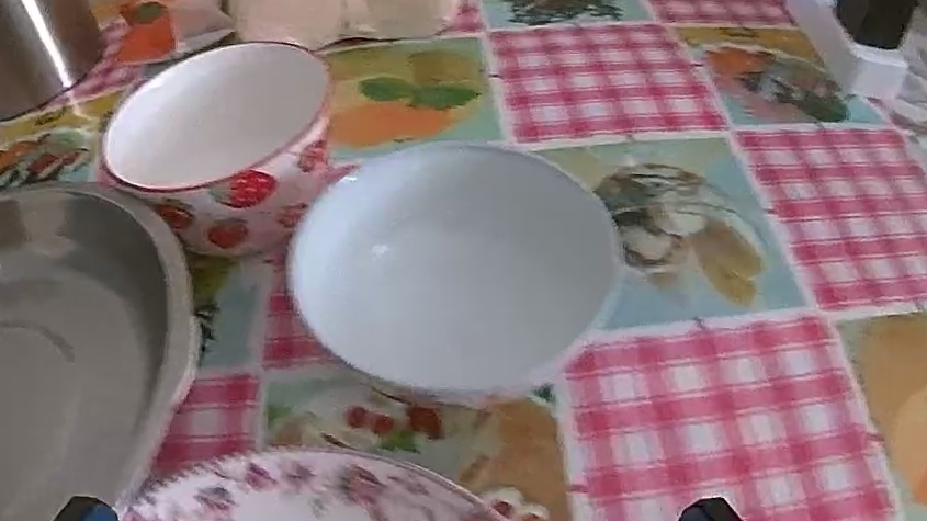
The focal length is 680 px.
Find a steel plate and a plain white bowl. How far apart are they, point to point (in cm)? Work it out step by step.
Steel plate: pixel (14, 353), depth ≈ 26.0 cm
Plain white bowl: pixel (453, 269), depth ≈ 25.7 cm
Gap across the image ≈ 19.1 cm
Depth gap = 26.0 - 25.7 = 0.3 cm
Total distance = √(gap across the image² + depth gap²) = √(19.1² + 0.3²) = 19.1 cm
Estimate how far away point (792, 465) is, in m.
0.21
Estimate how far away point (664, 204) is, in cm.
29.9
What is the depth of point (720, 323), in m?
0.26
